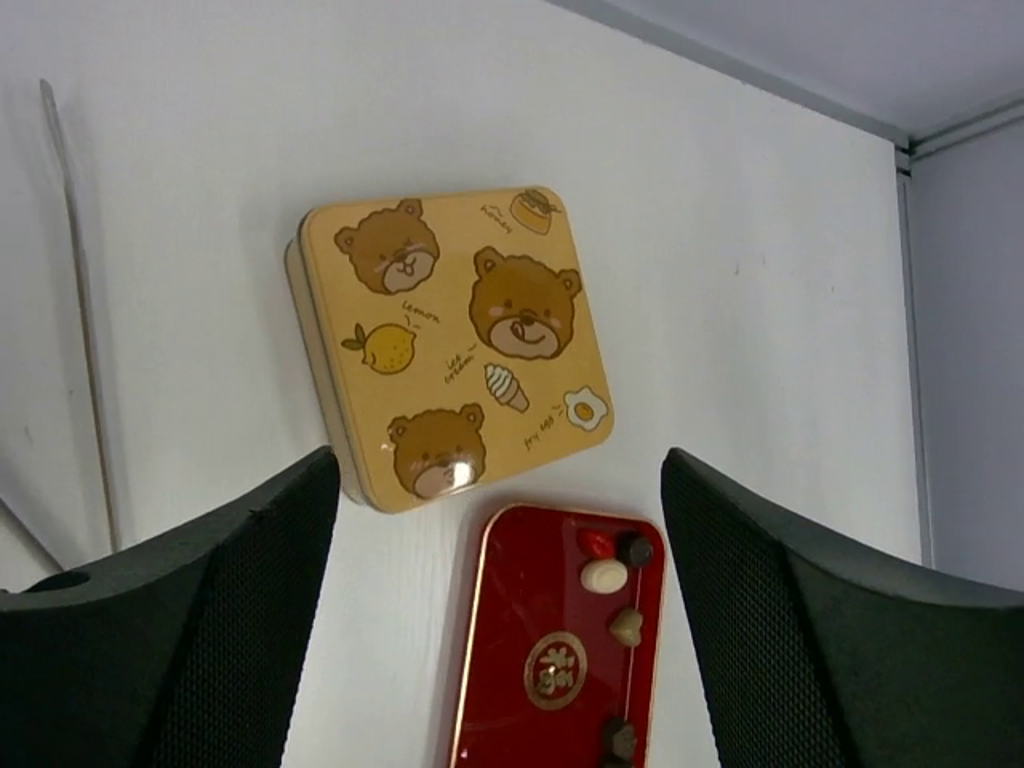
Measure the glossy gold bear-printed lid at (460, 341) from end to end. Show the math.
True span ≈ 17.7 cm
Edge pixels: (425, 198), (495, 479)
Span in the image = √((495 - 425)² + (479 - 198)²) = 290 px
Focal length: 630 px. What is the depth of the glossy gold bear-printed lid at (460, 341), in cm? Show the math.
Distance = focal length × true span / span in the image = 630 × 17.7 / 290 = 38.5 cm
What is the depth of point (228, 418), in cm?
37.1
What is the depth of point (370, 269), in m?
0.361
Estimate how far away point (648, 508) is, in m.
0.521
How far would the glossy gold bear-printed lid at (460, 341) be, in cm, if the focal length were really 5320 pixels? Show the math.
Distance = focal length × true span / span in the image = 5320 × 17.7 / 290 = 324.7 cm
